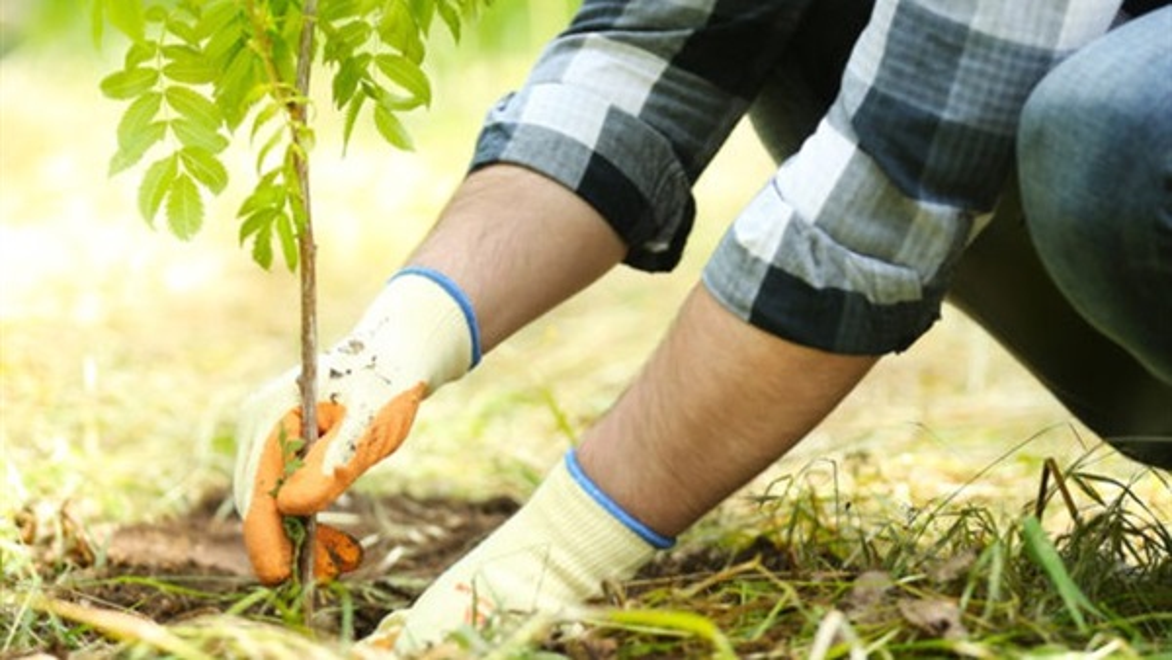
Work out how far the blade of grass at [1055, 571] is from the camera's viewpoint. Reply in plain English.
Approximately 4.8ft.
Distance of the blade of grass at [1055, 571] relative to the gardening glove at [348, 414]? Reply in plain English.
~1.4ft
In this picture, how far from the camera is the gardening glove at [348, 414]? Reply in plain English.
Estimated at 5.3ft.
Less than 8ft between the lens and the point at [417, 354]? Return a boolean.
true
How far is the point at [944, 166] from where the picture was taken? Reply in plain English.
Roughly 5.0ft from the viewpoint.
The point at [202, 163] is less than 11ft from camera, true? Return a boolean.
true
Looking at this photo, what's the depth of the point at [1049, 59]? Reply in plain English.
Approximately 5.0ft.
